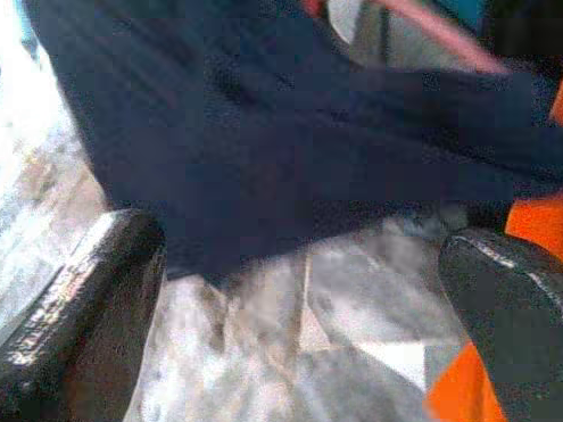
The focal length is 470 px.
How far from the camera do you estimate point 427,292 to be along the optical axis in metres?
1.016

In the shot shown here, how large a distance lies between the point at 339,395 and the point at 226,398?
0.205 m

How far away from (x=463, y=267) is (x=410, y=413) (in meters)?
0.838

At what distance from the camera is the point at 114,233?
0.084m

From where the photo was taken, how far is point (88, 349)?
0.206 ft

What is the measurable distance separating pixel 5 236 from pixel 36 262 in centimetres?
11.6

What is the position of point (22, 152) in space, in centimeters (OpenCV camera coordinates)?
(-69.2, -15.5, 122.8)

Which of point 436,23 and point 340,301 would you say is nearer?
point 436,23

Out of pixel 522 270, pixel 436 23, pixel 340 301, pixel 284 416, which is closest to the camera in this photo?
pixel 522 270

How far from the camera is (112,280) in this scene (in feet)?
0.234

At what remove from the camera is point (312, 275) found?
102.5 cm

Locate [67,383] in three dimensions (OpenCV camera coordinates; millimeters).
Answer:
(-27, 22, 59)

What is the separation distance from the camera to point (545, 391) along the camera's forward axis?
0.069 m

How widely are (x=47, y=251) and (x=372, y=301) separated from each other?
71.7 cm

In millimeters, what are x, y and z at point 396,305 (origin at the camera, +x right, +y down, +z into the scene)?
(246, 202, 985)

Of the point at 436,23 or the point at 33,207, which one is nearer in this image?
the point at 436,23

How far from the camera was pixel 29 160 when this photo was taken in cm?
120.9

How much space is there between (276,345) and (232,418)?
0.161 meters

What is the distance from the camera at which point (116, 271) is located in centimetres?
7.4

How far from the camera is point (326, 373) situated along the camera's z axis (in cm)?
86.8

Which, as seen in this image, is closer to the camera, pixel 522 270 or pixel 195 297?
pixel 522 270

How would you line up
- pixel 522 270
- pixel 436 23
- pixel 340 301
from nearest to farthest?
pixel 522 270 < pixel 436 23 < pixel 340 301

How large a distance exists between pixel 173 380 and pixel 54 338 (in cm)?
84.5
